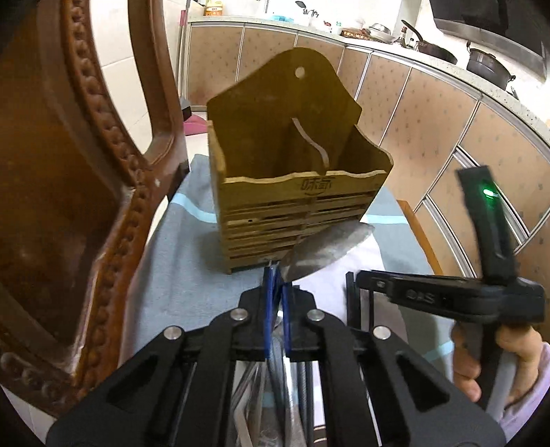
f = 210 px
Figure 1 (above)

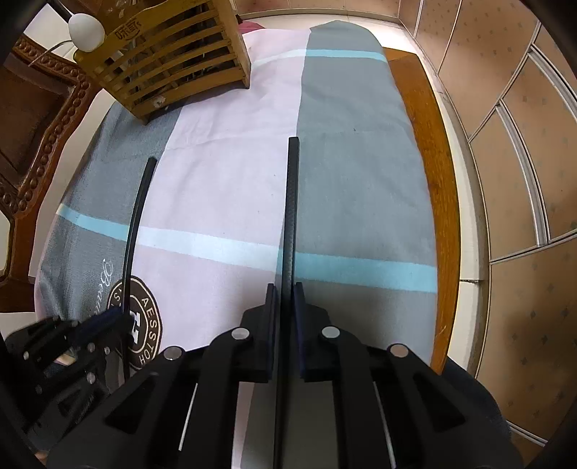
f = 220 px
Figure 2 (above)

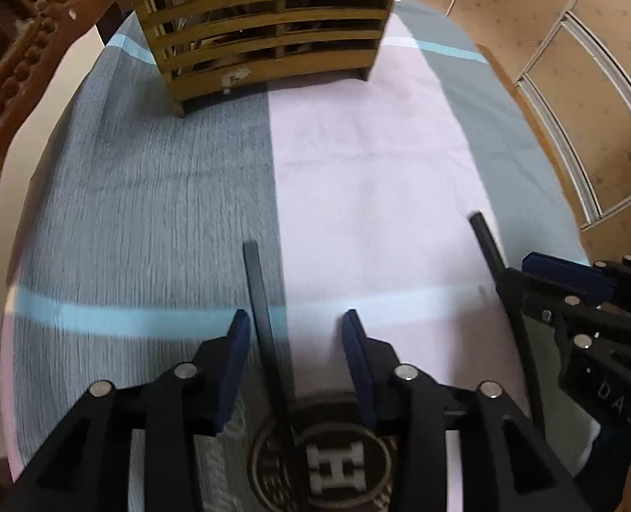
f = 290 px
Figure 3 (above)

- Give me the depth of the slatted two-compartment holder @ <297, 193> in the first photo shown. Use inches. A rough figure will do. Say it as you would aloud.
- five inches
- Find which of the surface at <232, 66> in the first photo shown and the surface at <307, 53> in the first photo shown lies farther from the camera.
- the surface at <232, 66> in the first photo shown
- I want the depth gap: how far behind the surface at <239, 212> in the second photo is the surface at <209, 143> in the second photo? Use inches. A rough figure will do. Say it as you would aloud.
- one inch
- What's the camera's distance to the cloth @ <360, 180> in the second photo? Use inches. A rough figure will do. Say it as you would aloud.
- five inches
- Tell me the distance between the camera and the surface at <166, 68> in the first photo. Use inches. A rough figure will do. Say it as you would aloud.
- six inches
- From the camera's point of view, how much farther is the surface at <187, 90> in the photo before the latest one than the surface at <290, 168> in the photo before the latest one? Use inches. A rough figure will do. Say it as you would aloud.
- one inch
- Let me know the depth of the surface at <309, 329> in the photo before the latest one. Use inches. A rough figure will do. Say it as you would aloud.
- three inches
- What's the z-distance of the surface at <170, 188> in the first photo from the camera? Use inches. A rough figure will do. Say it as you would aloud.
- eight inches
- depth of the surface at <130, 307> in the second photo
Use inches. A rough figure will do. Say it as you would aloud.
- six inches
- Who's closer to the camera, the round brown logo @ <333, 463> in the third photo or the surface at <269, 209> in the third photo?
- the round brown logo @ <333, 463> in the third photo
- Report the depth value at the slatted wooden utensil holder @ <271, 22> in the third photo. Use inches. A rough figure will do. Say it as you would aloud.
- five inches
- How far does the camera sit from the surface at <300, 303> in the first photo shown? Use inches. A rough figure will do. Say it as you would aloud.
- four inches
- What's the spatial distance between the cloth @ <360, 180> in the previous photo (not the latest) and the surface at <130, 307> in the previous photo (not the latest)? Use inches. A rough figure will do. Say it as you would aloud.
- eight inches
